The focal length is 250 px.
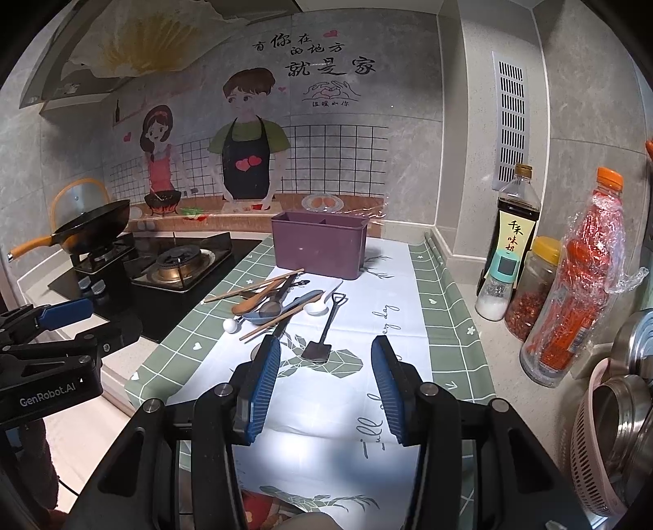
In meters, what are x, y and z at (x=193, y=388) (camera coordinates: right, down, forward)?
(-0.162, 0.136, 0.254)

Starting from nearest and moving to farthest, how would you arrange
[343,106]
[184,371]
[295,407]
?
[295,407]
[184,371]
[343,106]

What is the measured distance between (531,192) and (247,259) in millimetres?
597

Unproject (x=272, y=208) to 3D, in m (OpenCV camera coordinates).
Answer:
(-0.159, -0.201, 0.711)

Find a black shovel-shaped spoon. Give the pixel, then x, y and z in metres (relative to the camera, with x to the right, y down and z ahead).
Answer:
(324, 332), at (-0.002, 0.079, 0.357)

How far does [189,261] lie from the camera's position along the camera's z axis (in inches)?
19.46

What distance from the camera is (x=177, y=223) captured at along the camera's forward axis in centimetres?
78.7

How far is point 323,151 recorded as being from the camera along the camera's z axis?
0.604 m

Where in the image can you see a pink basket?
[583, 454]

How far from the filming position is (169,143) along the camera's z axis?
2.145 feet

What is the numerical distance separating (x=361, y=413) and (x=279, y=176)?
0.624 metres

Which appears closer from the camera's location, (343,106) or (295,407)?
(295,407)

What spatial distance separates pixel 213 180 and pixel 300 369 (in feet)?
2.194

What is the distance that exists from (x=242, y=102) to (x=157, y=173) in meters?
0.430

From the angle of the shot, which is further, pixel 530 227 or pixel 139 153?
pixel 139 153

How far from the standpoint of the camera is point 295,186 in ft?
2.185

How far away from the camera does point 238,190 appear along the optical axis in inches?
27.60

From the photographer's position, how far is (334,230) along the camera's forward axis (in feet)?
1.468

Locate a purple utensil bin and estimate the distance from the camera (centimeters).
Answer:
(320, 245), 47.3 centimeters

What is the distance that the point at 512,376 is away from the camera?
25.7cm
